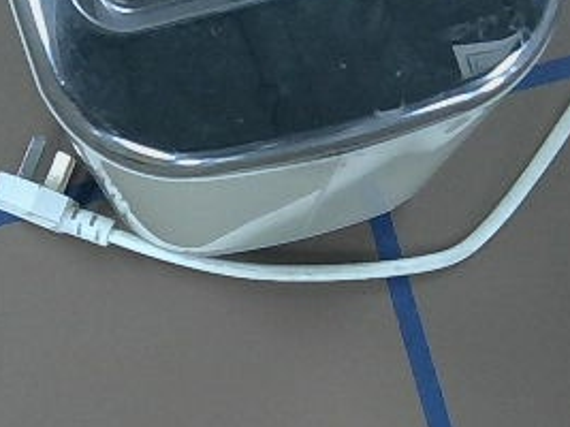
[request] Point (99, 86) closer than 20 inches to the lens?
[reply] yes
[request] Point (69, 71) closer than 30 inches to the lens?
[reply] yes
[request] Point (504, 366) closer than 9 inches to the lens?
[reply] no
